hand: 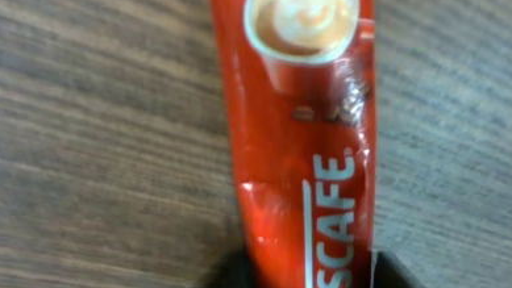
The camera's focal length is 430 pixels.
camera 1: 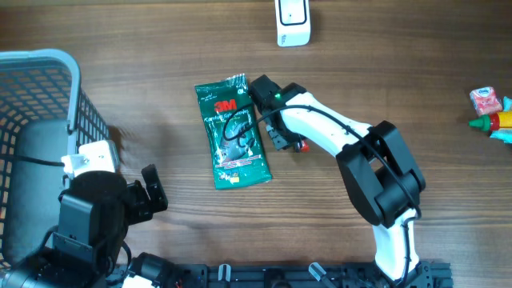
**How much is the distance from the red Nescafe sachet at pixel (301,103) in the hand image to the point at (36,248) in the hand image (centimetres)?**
6.0 cm

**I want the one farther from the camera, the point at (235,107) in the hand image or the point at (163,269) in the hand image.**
the point at (163,269) in the hand image

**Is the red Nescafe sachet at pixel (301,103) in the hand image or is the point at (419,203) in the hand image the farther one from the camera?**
the point at (419,203) in the hand image

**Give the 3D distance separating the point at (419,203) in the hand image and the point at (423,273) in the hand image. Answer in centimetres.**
2.3 cm

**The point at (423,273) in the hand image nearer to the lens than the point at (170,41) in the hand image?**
no

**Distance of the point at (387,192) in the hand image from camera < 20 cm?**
yes

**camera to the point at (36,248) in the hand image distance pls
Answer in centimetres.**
9.0 cm

